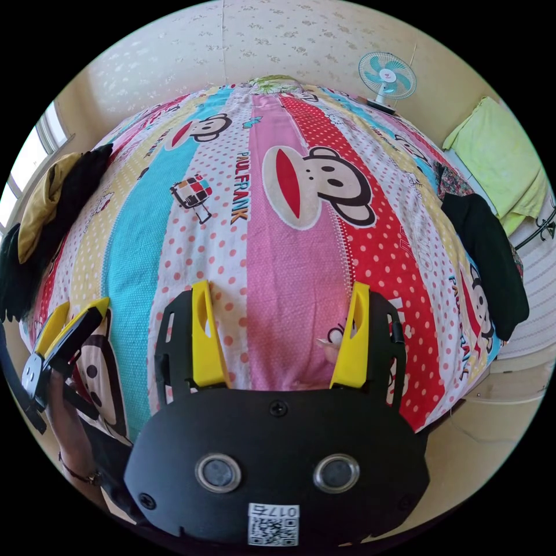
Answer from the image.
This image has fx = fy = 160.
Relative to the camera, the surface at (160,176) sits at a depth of 19.0 cm.
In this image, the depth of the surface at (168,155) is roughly 21.5 cm.
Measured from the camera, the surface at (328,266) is 14.9 cm away.
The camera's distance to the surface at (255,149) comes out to 21.7 cm.
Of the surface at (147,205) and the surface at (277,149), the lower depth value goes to the surface at (147,205).
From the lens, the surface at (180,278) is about 14.0 cm away.
